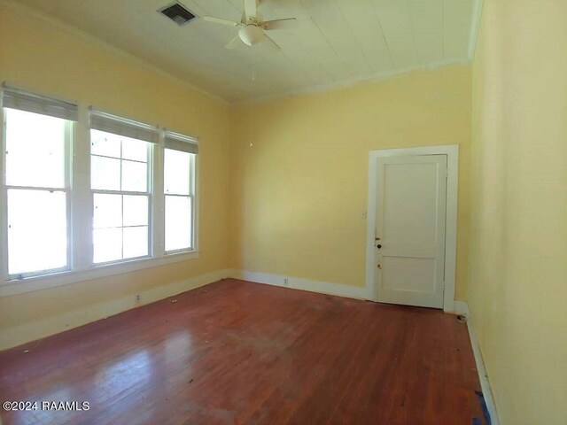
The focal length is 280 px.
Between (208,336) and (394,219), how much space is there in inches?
108

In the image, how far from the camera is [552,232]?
0.96 metres

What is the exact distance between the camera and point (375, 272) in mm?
3963

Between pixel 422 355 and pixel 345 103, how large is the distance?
3.37m

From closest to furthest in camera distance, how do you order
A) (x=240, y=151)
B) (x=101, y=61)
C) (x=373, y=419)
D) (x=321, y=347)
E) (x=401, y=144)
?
(x=373, y=419) → (x=321, y=347) → (x=101, y=61) → (x=401, y=144) → (x=240, y=151)

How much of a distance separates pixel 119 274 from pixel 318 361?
2603mm

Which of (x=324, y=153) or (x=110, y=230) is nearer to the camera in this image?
(x=110, y=230)

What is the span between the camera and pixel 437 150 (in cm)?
362

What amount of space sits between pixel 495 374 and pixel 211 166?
4.41m

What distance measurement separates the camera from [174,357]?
8.05 feet

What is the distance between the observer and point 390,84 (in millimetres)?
3877

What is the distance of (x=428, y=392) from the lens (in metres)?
2.03

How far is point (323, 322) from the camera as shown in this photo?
3.24m

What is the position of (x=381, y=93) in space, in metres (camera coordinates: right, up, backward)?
(1.38, 1.67, -3.94)

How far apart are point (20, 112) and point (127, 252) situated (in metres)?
1.82

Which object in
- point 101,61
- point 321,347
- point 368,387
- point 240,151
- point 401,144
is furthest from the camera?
point 240,151

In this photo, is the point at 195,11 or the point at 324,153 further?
the point at 324,153

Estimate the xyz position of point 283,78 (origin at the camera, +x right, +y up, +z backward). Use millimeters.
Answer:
(6, 1965, -4102)

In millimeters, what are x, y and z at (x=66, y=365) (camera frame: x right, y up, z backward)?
(-1783, -1258, -2307)

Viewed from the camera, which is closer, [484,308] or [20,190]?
[484,308]

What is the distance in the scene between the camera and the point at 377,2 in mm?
2533

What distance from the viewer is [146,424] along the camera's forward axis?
1688 millimetres

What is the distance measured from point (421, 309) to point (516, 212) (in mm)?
2697
